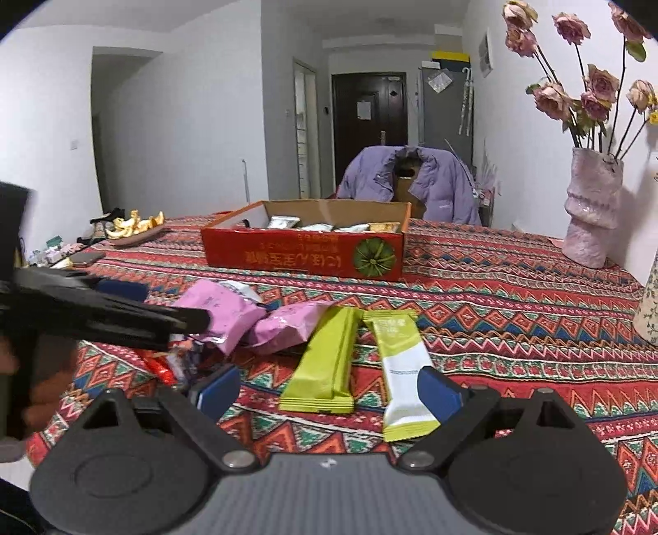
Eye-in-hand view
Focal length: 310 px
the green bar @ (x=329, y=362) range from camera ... 245 millimetres.
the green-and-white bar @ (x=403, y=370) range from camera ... 234 millimetres.
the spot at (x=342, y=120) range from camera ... 4266 millimetres.
